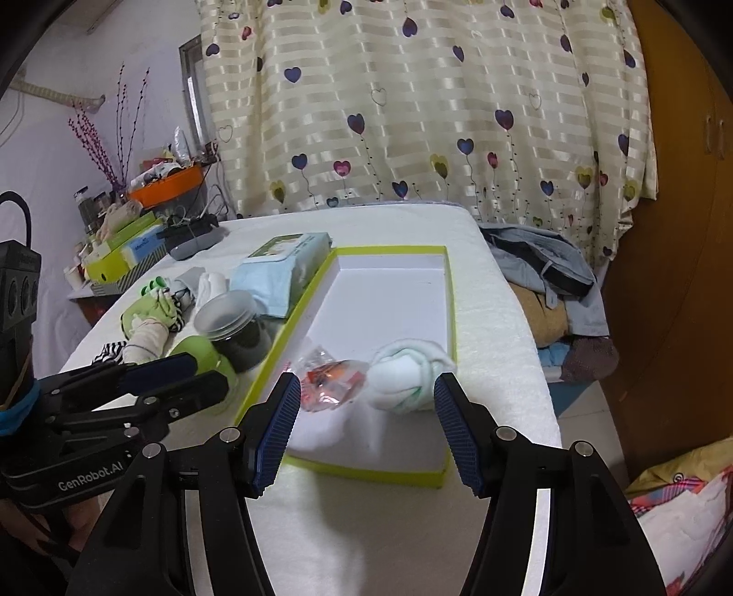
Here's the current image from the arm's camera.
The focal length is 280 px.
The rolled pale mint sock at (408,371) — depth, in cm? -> 18.3 cm.
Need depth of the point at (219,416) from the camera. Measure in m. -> 0.224 m.
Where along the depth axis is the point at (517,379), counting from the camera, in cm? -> 21.4 cm.
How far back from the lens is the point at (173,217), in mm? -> 536 mm.
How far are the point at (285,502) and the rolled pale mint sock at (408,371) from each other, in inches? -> 5.1 in.
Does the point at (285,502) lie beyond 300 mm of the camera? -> No.
